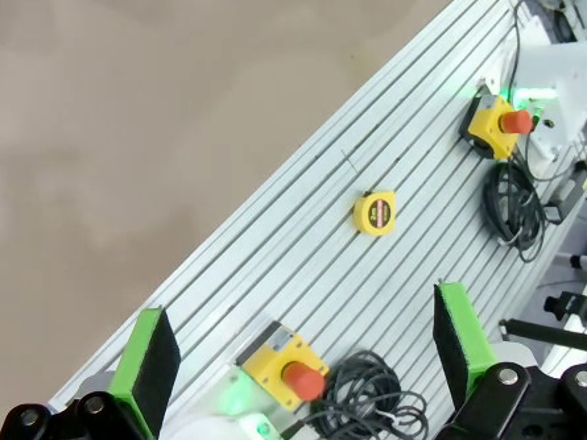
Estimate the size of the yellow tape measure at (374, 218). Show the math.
Physical size ≈ 6.0 cm
Edges: (374, 191), (374, 236)
Size in pixels = 236 - 191 = 45 px
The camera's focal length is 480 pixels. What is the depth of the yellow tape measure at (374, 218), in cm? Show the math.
Distance from the camera = focal length * physical size / size in pixels = 480 * 6.0 / 45 = 64.0 cm
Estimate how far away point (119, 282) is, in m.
0.36
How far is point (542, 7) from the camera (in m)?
2.15
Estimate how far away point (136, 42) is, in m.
0.37
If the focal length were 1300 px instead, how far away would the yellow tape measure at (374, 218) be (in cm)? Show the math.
Distance from the camera = focal length * physical size / size in pixels = 1300 * 6.0 / 45 = 173.3 cm
